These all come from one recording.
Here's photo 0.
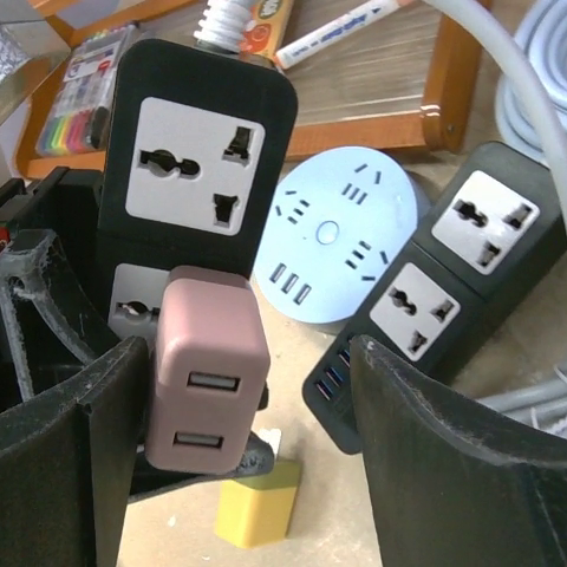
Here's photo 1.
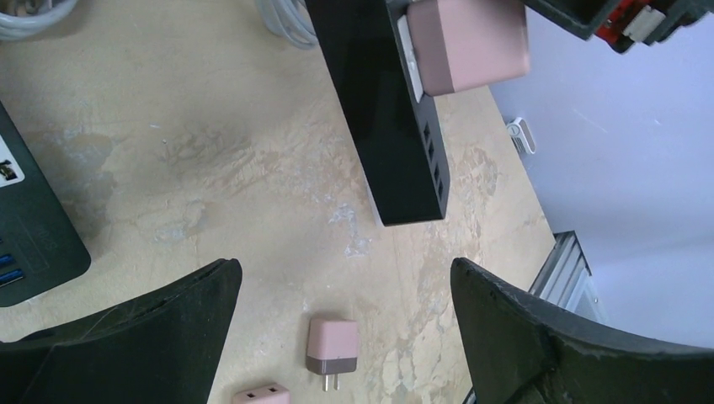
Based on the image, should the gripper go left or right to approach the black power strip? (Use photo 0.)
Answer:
right
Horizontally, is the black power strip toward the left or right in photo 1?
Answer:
left
